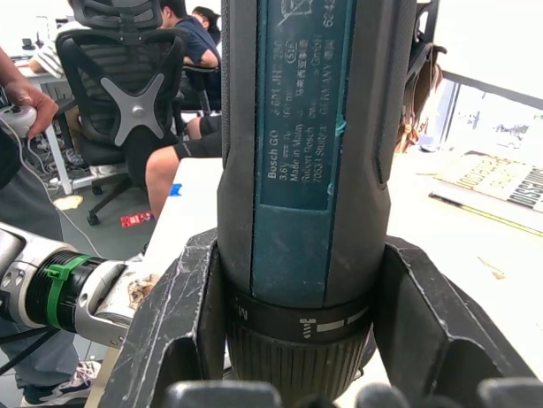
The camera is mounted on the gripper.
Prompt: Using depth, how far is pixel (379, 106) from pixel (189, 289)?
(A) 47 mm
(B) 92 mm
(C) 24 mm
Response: (A)

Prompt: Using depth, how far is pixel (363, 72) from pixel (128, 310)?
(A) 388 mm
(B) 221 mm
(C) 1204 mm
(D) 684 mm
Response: (B)

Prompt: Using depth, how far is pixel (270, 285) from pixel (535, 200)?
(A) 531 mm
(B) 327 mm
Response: (A)

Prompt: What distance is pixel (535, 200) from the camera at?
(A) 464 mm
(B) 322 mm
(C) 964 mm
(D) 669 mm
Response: (A)

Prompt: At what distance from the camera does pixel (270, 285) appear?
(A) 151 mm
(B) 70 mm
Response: (B)

